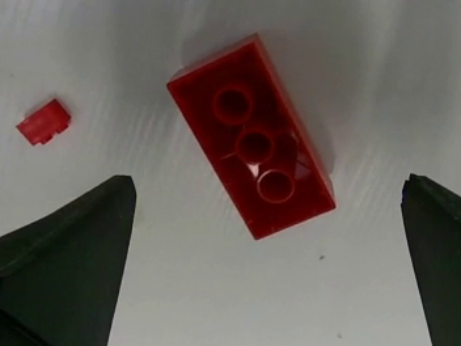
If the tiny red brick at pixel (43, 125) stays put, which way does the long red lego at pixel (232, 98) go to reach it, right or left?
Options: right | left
left
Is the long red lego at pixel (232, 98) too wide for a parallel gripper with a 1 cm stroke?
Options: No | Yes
Yes
